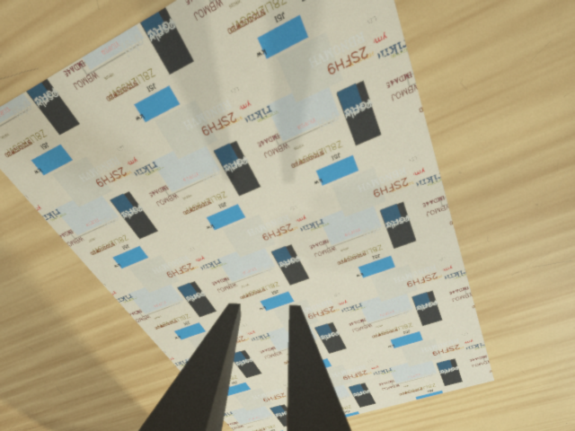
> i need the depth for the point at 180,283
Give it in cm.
about 20.1 cm
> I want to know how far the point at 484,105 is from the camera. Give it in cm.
about 15.0 cm
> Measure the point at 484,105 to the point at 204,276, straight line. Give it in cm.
about 17.7 cm
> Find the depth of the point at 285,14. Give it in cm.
about 13.5 cm
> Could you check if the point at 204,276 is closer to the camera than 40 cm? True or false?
true
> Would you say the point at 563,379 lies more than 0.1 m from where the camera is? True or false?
true
